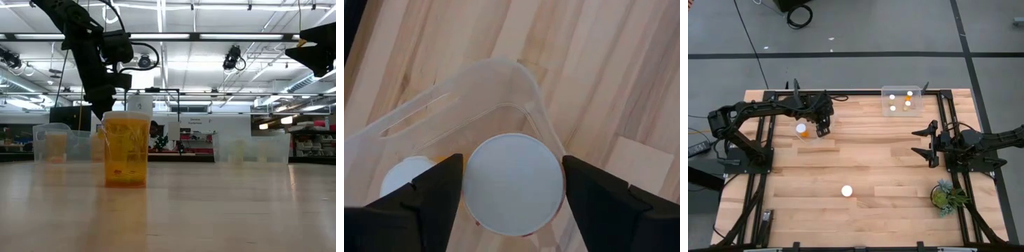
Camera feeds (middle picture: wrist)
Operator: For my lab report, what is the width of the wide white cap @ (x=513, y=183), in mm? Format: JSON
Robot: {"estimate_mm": 44}
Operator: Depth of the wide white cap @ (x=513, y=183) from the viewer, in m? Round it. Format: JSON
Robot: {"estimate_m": 0.10}
